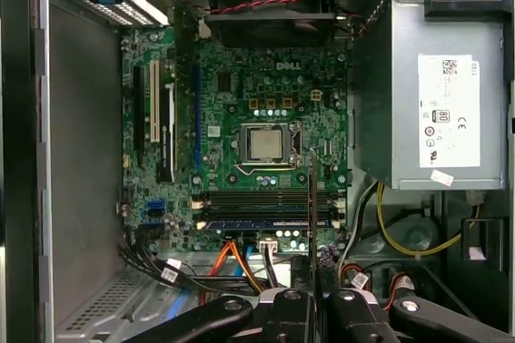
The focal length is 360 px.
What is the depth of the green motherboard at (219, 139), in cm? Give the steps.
Physical span ~ 24.1 cm
Edges: (123, 138), (346, 141)
Span in pixels = sqrt((346 - 123)**2 + (141 - 138)**2) = 223 px
Distance from the camera = focal length * physical span / span in pixels = 360 * 24.1 / 223 = 38.9 cm
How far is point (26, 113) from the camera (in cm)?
23.2
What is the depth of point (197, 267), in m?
0.366
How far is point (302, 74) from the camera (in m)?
0.389
